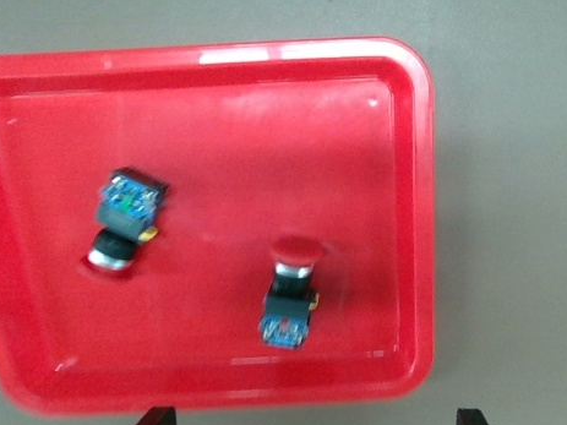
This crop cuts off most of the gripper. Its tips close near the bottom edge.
How far does the red tray at pixel (274, 139) sit to either side of the jaws (centimeters)?
Answer:
4.2 left
How far forward must the end effector still travel before its fingertips draw even with the red tray at pixel (274, 139) (centimeters)? Number only.
Answer:
18.4
